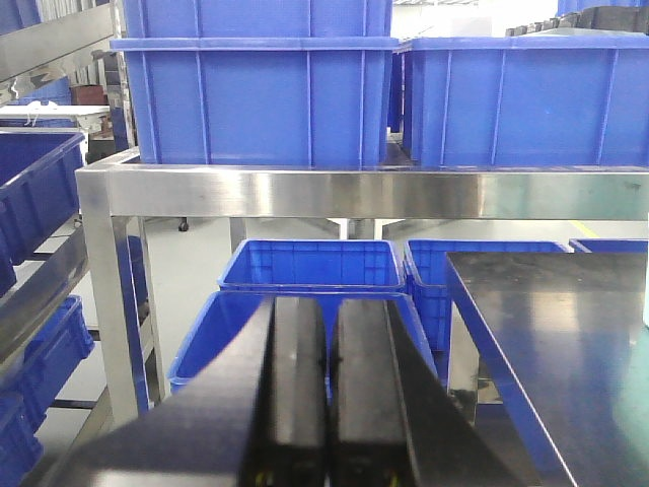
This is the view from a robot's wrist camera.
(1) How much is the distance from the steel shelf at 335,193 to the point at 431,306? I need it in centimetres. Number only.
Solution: 58.7
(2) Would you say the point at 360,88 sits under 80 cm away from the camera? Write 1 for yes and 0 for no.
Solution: 1
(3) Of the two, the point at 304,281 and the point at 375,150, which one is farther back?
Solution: point at 304,281
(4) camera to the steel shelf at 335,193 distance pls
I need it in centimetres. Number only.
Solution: 60.1
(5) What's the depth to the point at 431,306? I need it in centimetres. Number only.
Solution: 109.4
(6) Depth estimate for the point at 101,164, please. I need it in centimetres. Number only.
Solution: 63.8
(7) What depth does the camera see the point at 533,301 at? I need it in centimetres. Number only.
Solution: 49.9
